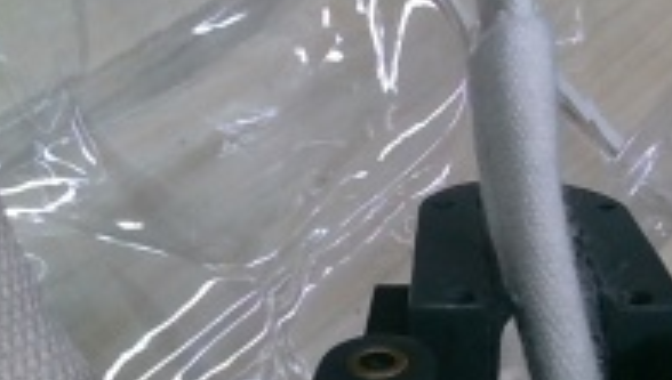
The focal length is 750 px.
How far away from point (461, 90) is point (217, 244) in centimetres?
11.9

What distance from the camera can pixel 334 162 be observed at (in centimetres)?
28.9

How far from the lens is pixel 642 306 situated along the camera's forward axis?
3.02 inches

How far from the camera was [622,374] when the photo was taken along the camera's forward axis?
7.6cm

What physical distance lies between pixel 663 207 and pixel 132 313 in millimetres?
222

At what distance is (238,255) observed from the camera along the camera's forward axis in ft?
0.89

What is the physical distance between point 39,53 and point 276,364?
14.1 centimetres

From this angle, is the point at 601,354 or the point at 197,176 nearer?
the point at 601,354

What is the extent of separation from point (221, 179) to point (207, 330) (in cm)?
5.6

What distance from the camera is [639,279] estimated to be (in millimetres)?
81

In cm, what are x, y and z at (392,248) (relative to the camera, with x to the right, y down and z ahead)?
(2.2, 2.2, 27.9)

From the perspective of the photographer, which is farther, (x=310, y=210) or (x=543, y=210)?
(x=310, y=210)

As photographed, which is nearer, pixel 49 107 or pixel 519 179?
pixel 519 179

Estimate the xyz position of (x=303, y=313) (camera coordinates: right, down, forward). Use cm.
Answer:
(-1.0, 4.3, 26.5)

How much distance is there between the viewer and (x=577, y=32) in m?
0.35

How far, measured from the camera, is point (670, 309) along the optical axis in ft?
0.25

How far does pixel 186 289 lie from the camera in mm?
263
